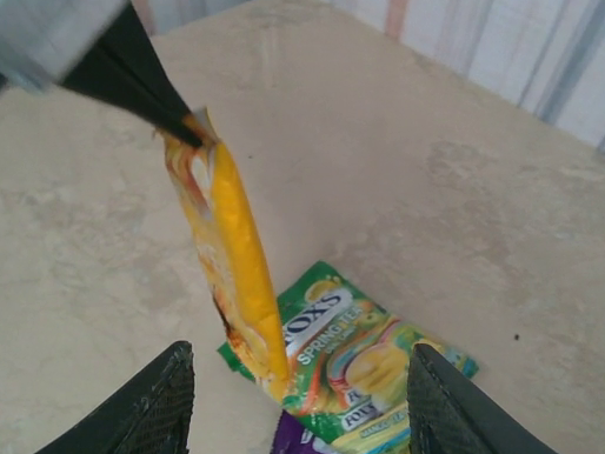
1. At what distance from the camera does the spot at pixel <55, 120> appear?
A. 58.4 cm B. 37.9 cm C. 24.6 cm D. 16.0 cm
A
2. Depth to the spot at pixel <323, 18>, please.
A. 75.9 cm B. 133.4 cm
A
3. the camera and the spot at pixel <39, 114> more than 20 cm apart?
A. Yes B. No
A
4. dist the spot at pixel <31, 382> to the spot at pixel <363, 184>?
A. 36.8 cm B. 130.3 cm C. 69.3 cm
A
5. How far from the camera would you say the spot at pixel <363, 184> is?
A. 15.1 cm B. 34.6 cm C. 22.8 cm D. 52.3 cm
D
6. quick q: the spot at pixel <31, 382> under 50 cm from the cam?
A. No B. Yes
B
